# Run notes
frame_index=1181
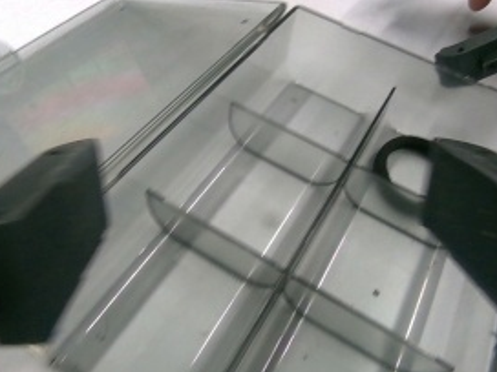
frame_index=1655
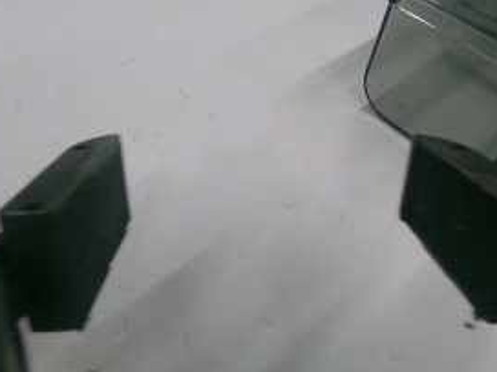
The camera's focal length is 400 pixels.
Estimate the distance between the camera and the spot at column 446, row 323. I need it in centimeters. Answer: 11.6
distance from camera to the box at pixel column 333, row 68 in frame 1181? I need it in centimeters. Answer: 20.9
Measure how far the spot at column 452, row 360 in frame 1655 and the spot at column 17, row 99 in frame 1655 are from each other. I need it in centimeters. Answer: 17.4
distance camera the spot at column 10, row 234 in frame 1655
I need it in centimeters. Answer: 6.6
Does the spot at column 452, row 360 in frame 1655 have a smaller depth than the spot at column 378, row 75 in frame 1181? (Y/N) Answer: Y
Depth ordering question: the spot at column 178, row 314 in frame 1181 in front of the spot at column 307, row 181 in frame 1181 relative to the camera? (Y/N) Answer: Y
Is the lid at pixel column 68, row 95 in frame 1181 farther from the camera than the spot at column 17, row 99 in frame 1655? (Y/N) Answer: Y
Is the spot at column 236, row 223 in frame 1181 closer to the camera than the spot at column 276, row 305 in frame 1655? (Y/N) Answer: N
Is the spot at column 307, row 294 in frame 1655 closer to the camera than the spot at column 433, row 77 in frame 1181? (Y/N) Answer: Y
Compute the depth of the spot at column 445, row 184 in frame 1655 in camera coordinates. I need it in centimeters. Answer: 8.9
